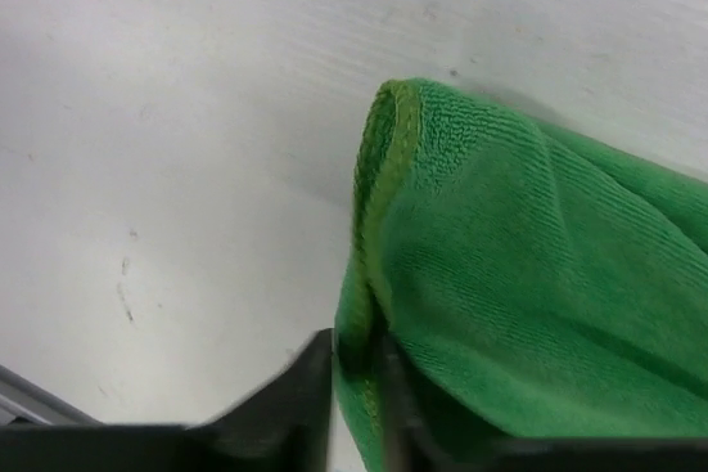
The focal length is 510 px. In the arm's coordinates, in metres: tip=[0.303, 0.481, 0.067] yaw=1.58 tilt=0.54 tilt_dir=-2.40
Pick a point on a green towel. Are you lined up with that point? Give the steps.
Green towel: pixel (568, 283)
Spot straight below the gripper: (355, 340)
Error right in the picture ≈ 0.056 m
Error up in the picture ≈ 0.017 m
Picture right, in the arm's axes = (cos(yaw), sin(yaw)) = (cos(1.58), sin(1.58)) = (-0.009, 1.000)
Picture up, in the arm's axes = (-sin(yaw), cos(yaw)) = (-1.000, -0.009)
Move = error right × picture right + error up × picture up = 0.056 × (-0.009, 1.000) + 0.017 × (-1.000, -0.009) = (-0.018, 0.056) m
New position = tip + move = (0.303, 0.481) + (-0.018, 0.056) = (0.285, 0.537) m
Distance to move = √((-0.018)² + 0.056²) = 0.059 m
Lined up (within 0.02 m)? 0.059 ≥ 0.02, so no
